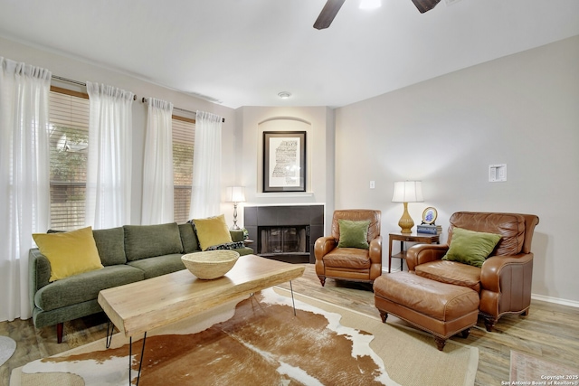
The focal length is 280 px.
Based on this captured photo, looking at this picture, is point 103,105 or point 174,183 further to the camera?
point 174,183

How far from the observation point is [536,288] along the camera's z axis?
3.03 meters

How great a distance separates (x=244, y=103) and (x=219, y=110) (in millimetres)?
451

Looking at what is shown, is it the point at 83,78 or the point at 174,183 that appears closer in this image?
the point at 83,78

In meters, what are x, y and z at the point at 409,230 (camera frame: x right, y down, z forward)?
(1.58, 0.49, 3.70)

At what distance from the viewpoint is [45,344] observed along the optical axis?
2.12 metres

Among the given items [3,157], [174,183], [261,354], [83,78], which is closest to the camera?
[261,354]

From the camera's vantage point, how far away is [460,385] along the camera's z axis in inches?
64.6

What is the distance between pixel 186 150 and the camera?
420 cm

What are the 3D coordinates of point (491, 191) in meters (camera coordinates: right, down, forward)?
(2.38, -0.02, 3.29)

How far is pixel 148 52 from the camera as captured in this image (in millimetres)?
3008

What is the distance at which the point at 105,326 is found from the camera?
2.45 m

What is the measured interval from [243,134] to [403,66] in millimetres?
2585

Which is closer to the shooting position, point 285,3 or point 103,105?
point 285,3

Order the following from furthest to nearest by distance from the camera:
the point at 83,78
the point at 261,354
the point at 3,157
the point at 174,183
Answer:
the point at 174,183, the point at 83,78, the point at 3,157, the point at 261,354

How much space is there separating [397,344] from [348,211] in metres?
2.13

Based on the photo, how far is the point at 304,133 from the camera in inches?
187

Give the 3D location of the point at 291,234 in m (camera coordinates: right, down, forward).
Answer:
(0.04, 0.72, 4.82)

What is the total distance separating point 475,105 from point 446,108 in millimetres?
325

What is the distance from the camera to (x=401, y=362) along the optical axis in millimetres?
1860

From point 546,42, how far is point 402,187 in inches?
81.4

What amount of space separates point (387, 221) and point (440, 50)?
232 centimetres

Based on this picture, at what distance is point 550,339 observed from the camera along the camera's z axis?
2186 mm
